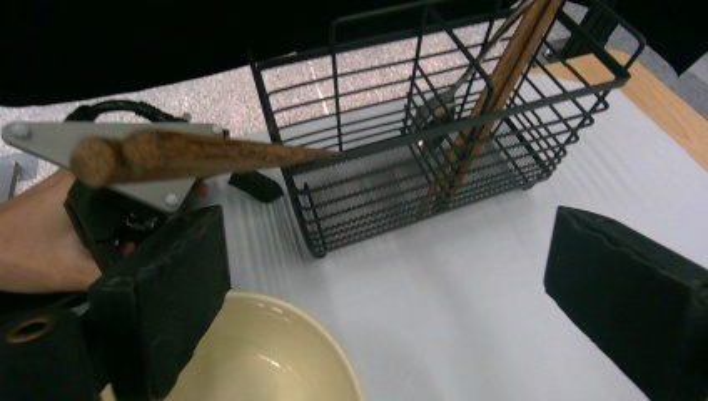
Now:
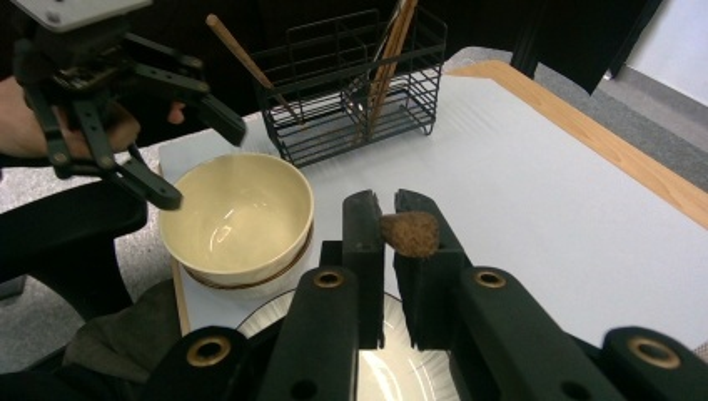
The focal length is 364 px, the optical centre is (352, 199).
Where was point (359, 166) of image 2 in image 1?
[423, 239]
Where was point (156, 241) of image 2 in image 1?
hidden
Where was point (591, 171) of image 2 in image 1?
out of view
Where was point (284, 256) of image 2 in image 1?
out of view
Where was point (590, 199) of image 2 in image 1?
out of view
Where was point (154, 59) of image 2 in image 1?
moved
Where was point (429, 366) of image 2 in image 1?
out of view
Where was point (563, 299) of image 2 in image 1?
out of view
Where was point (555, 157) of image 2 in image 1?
out of view
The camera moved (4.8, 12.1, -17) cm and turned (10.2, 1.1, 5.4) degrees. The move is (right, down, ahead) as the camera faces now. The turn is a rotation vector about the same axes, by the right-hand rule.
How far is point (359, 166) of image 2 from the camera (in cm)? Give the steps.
In image 1: (423, 239)
Lens distortion: small
With the camera's turn undone = (423, 239) rotated by (-10.2, -1.1, -5.4) degrees = (425, 299)
Disparity in y = 299 − 166 = 133 px
Pixels from centre = 299 − 199 = 100 px
Depth = (focal length × move down − pixels from centre × move ahead) / disparity = (364 × 12.1 − 100 × (-17)) / 133 = (4404.4 − (-1700)) / 133 = 6104.4 / 133 = 45.9 cm
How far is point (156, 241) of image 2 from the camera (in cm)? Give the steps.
In image 1: hidden, so can't triangulate
Estimated depth ≈ 122.6 cm
